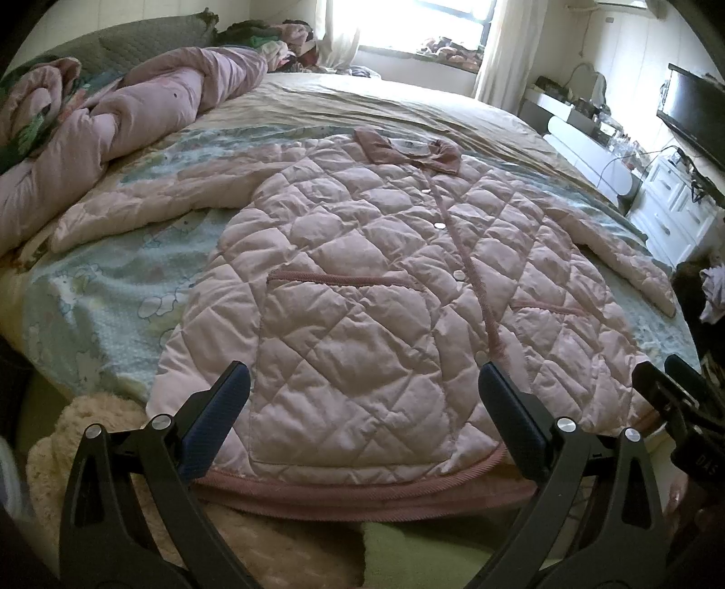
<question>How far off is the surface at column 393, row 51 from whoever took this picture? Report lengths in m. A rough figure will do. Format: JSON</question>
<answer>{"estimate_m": 1.99}</answer>
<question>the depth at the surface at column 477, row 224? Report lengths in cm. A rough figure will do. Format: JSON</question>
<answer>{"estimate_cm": 38}</answer>
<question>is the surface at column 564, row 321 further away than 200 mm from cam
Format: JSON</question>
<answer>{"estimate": true}</answer>
